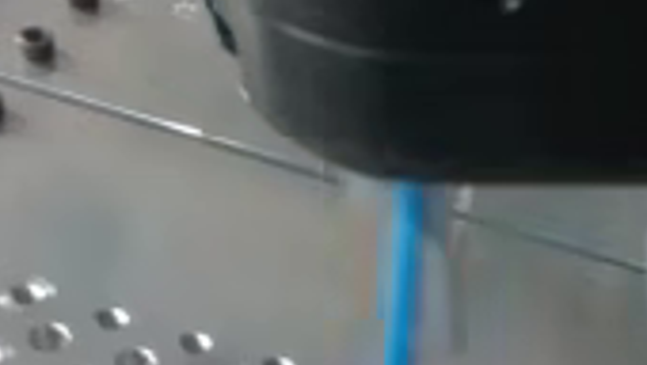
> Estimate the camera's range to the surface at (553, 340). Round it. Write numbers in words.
eleven inches
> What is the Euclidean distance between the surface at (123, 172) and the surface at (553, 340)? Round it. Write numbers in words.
five inches
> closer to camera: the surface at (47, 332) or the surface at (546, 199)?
the surface at (47, 332)
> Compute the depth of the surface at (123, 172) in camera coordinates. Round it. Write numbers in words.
twelve inches
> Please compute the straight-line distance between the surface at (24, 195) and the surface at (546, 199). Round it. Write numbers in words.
six inches
